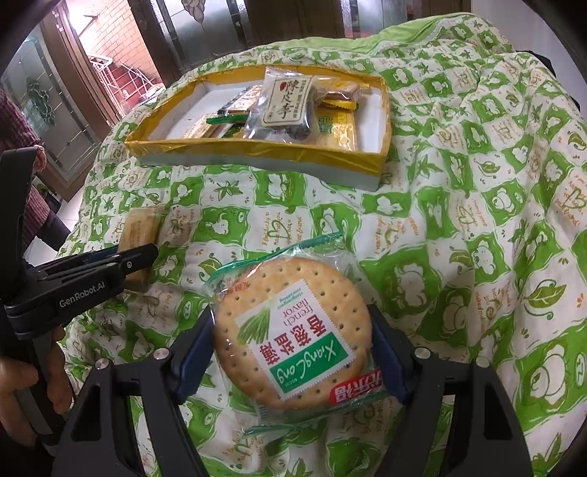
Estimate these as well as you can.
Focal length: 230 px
Could you check which is nearer to the camera, the tray @ (256, 154) or the round cracker packet @ (293, 330)? The round cracker packet.
Could you check which is nearer to the camera, the spot at (445, 160) or the spot at (339, 352)? The spot at (339, 352).
Could you check which is nearer to the camera, the spot at (178, 313) or the spot at (293, 58)? The spot at (178, 313).
Could you check which is nearer to the camera, the spot at (129, 358) or the spot at (427, 79)? The spot at (129, 358).
How far is the spot at (338, 382) from me, looking through this camera, in inches? Round it. About 3 in.
